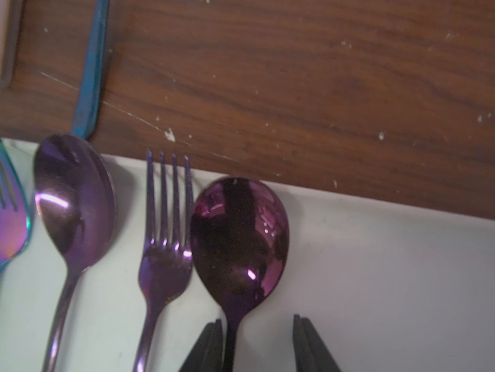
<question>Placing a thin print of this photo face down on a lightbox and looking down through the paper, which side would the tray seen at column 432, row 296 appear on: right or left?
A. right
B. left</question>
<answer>B</answer>
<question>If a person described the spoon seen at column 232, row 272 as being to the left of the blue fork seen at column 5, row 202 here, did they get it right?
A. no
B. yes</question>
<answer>A</answer>
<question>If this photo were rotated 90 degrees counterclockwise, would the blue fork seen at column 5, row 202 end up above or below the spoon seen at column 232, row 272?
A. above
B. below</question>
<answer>B</answer>
